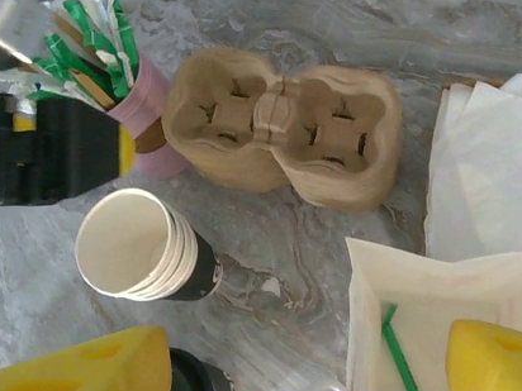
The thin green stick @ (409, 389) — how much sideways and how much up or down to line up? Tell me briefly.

9.8 centimeters right and 31.3 centimeters down, then it's aligned.

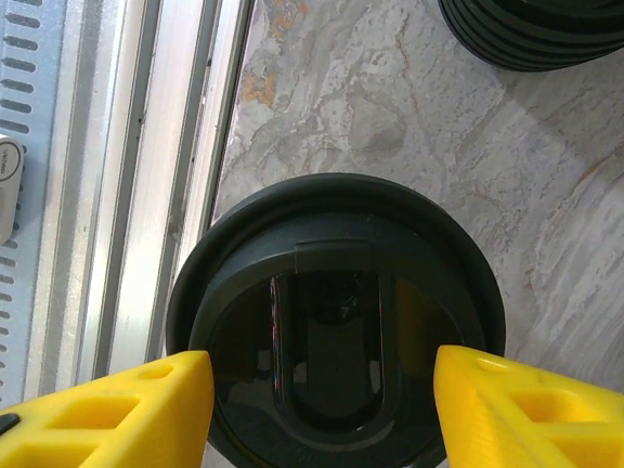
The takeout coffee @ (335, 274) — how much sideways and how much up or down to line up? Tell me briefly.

0.2 centimeters right and 1.9 centimeters up, then it's aligned.

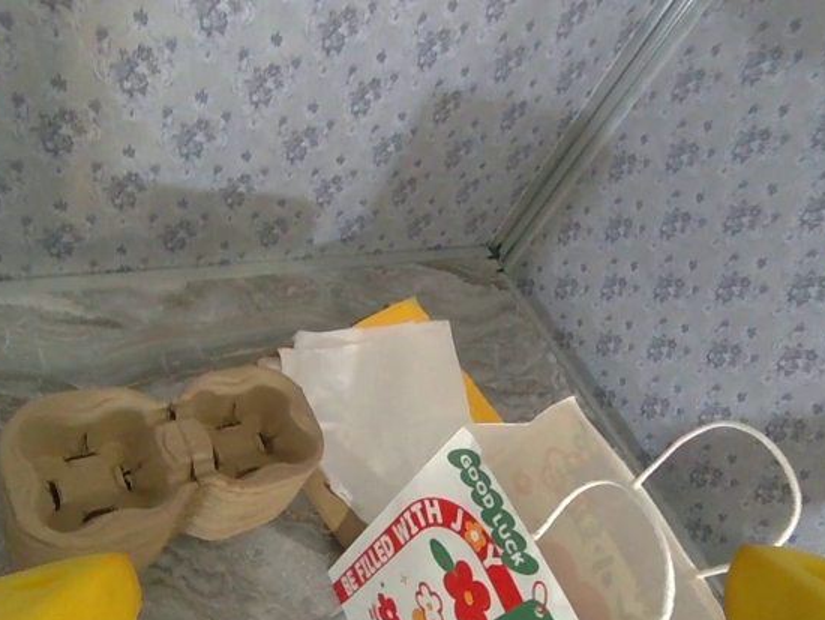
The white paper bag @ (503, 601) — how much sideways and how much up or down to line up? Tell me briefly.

4.7 centimeters right and 21.2 centimeters down, then it's aligned.

